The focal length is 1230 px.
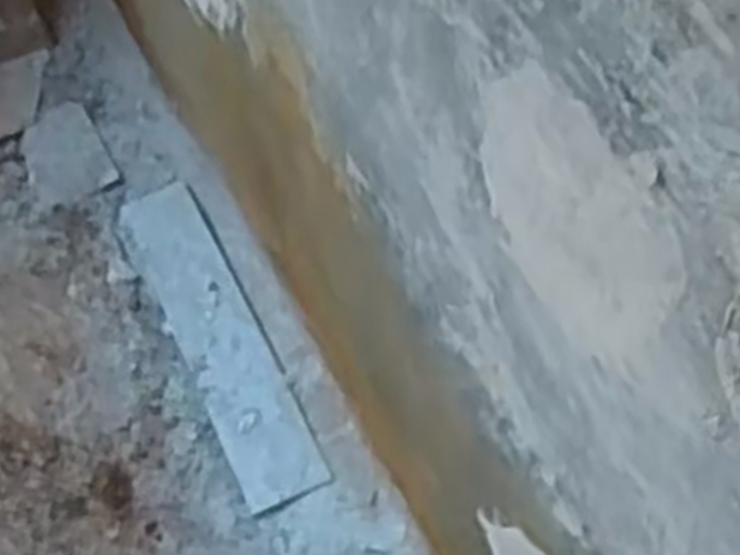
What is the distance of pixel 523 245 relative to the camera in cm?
83.6

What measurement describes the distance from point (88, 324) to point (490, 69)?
3.342 ft

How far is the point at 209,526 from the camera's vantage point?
60.55 inches

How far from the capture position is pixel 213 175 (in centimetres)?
177.2

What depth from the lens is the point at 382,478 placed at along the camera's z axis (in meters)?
1.54

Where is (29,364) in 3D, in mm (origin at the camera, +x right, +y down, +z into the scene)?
(-451, 115, 1635)

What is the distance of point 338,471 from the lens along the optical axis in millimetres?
1564

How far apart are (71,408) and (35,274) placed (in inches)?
8.02

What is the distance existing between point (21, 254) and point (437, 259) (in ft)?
2.85

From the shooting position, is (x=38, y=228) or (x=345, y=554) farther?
(x=38, y=228)

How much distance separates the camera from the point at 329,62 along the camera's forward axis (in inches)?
42.17

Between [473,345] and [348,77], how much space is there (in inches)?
9.70

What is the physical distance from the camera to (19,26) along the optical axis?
1.81 metres

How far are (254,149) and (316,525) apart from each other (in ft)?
1.56

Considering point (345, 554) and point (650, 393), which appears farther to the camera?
point (345, 554)

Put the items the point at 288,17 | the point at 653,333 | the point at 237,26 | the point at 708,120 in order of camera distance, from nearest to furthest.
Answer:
the point at 708,120, the point at 653,333, the point at 288,17, the point at 237,26

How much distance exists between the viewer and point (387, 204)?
107.9 cm

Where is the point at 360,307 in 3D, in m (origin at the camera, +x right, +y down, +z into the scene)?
(-0.010, 0.032, 1.326)

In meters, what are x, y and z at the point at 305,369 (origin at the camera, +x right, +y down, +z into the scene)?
(-0.085, 0.122, 1.633)

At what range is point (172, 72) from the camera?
1.71m

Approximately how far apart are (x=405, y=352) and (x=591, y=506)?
35.3 centimetres

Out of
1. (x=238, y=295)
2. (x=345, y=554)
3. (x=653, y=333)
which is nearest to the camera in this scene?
(x=653, y=333)

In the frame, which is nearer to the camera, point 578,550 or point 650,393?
point 650,393
